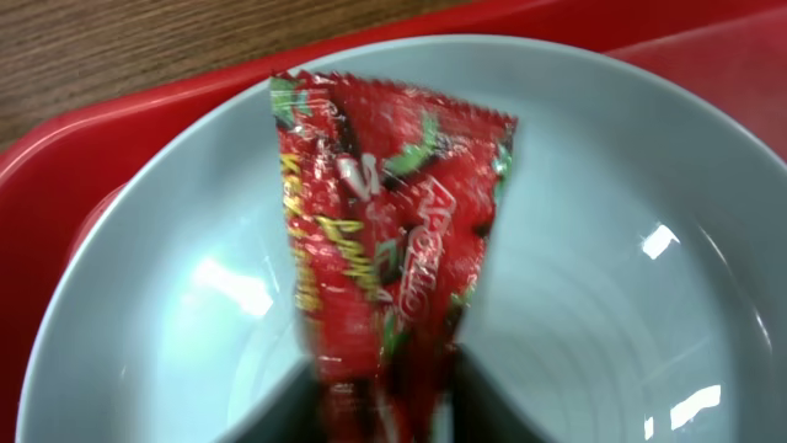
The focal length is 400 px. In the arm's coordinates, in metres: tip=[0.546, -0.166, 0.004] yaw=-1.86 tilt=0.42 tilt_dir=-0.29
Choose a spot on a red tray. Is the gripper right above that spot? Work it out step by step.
Red tray: at (706, 42)
Where the gripper would land: (390, 363)
Error right in the picture: about 0.079 m
Error up in the picture: about 0.081 m
Picture right, in the arm's axes = (cos(yaw), sin(yaw)) = (cos(-1.86), sin(-1.86)) = (-0.285, -0.958)
Picture up, in the arm's axes = (-sin(yaw), cos(yaw)) = (0.958, -0.285)
Move = error right * picture right + error up * picture up = 0.079 * (-0.285, -0.958) + 0.081 * (0.958, -0.285) = (0.055, -0.099) m
Target = tip + move = (0.546, -0.166) + (0.055, -0.099) = (0.601, -0.265) m
Length of the move = sqrt(0.055^2 + (-0.099)^2) = 0.113 m
Lined up (within 0.02 m)? 0.113 >= 0.02, so no
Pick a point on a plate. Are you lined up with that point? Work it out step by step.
Plate: at (624, 331)
Where the gripper would land: (390, 363)
Error right in the picture: about 0.060 m
Error up in the picture: about 0.006 m
Picture right, in the arm's axes = (cos(yaw), sin(yaw)) = (cos(-1.86), sin(-1.86)) = (-0.285, -0.958)
Picture up, in the arm's axes = (-sin(yaw), cos(yaw)) = (0.958, -0.285)
Move = error right * picture right + error up * picture up = 0.060 * (-0.285, -0.958) + 0.006 * (0.958, -0.285) = (-0.011, -0.059) m
Target = tip + move = (0.546, -0.166) + (-0.011, -0.059) = (0.535, -0.225) m
Length of the move = sqrt((-0.011)^2 + (-0.059)^2) = 0.060 m
Lined up (within 0.02 m)? 0.060 >= 0.02, so no
